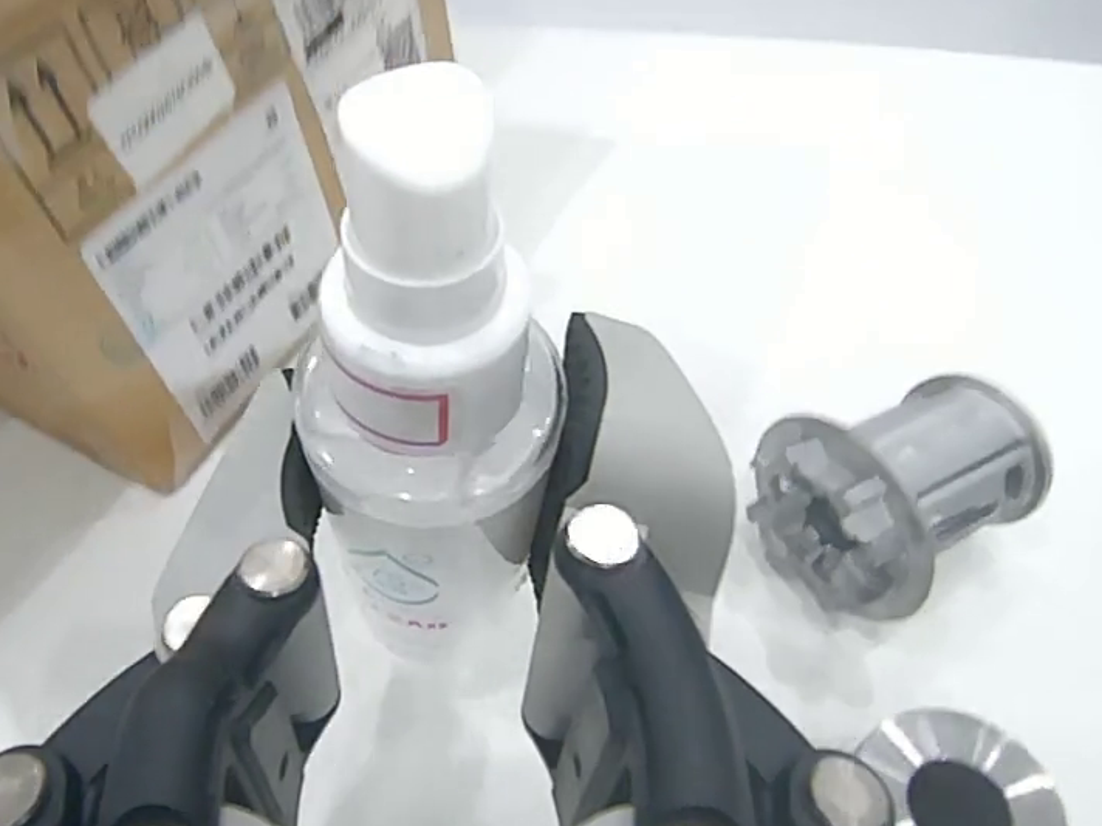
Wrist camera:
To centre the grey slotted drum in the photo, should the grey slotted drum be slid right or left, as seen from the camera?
Left.
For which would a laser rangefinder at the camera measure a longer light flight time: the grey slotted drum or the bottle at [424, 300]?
The grey slotted drum.
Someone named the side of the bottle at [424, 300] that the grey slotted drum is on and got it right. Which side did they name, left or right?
Right.
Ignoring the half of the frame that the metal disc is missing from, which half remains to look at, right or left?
Right.
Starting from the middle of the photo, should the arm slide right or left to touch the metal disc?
Right.
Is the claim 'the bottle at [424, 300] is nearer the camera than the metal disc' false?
No.
